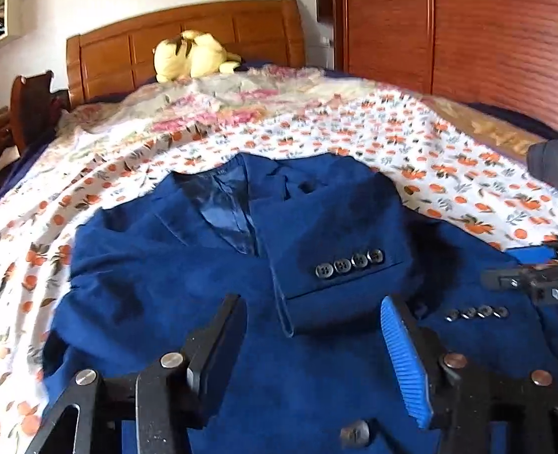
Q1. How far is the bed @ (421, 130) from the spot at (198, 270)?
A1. Somewhere around 20.4 inches.

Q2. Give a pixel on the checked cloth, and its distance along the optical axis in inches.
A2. I can't answer that: there isn't a checked cloth in the photo.

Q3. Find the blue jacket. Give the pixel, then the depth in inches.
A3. (172, 270), 11.4 inches

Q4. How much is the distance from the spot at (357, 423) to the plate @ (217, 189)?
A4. This photo doesn't show any plate.

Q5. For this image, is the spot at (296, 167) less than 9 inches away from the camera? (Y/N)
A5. N

